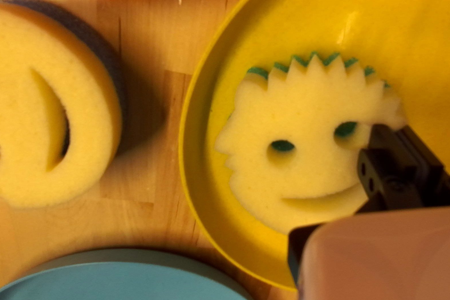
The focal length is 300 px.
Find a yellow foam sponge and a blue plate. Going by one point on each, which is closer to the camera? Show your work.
Yellow foam sponge: pixel (56, 92), depth ~ 13.4 cm
Blue plate: pixel (109, 278), depth ~ 23.9 cm
Compare the depths: 13.4 < 23.9
Answer: yellow foam sponge
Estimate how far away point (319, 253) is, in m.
0.071
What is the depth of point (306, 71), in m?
0.146
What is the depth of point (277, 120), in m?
0.153
